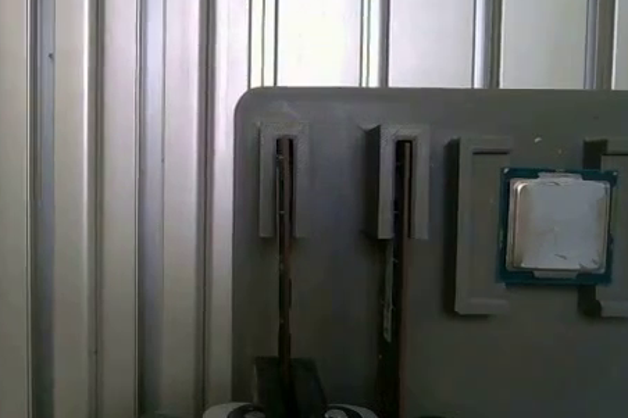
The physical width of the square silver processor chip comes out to 3.2 centimeters.
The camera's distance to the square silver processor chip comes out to 17.3 centimeters.
